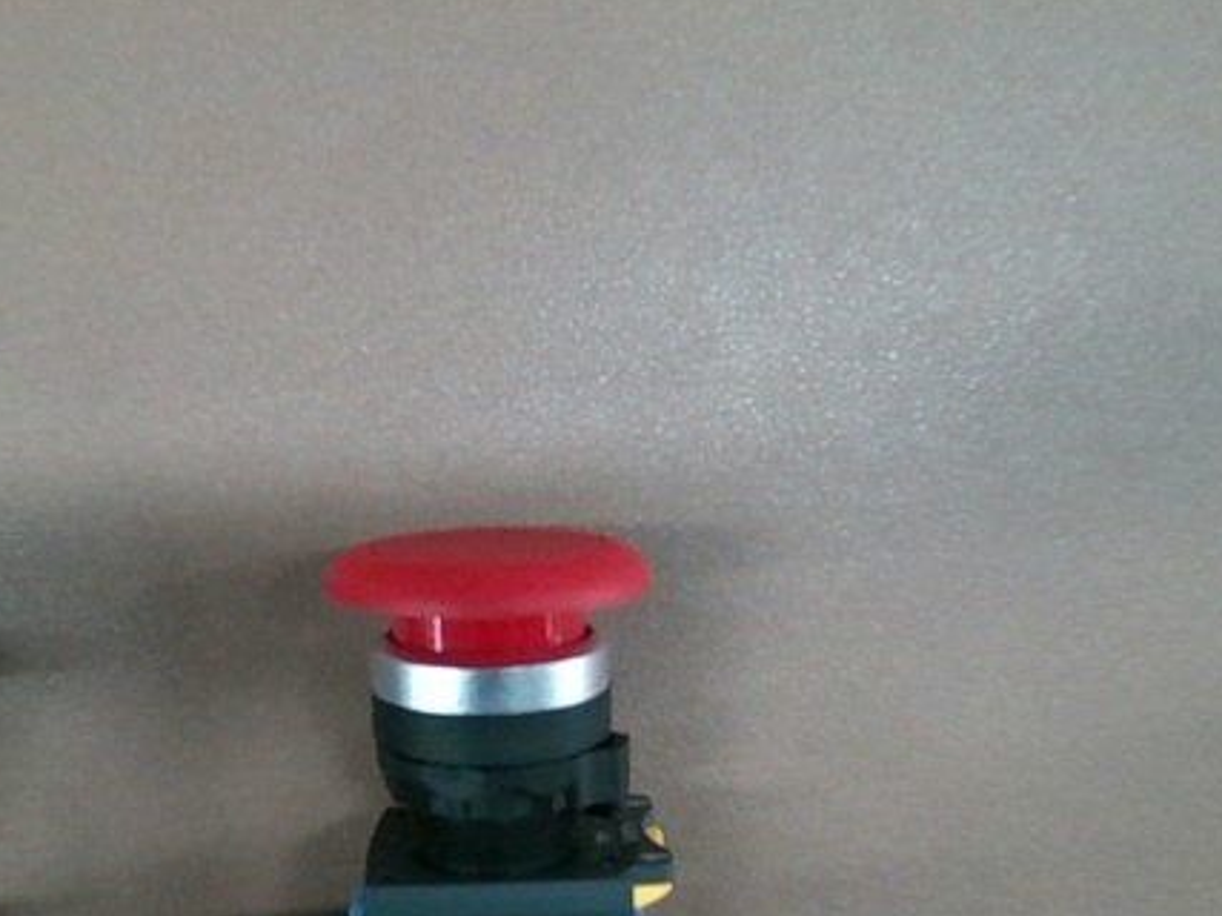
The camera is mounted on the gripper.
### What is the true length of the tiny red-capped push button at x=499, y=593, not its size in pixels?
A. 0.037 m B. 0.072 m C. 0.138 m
A

